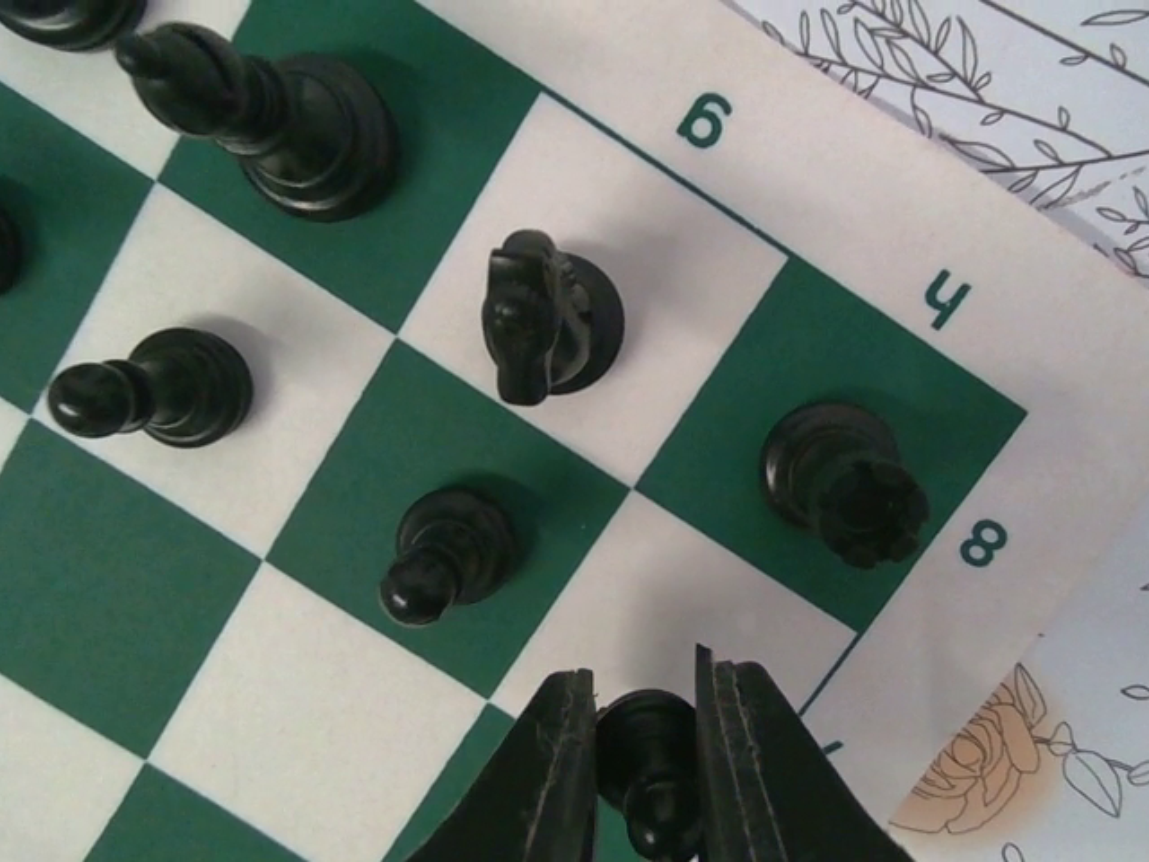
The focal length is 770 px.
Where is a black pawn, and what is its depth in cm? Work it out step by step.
Pixel: (176, 394)
Edges: (49, 388), (252, 388)
Apparent size = 252 - 49 = 203 px
Actual size ≈ 2.3 cm
Distance from the camera = focal length * actual size / apparent size = 770 * 2.3 / 203 = 8.7 cm
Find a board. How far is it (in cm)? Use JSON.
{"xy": [166, 699], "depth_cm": 11.1}
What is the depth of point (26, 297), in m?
0.10
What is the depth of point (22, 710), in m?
0.11
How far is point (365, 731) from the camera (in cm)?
11.0
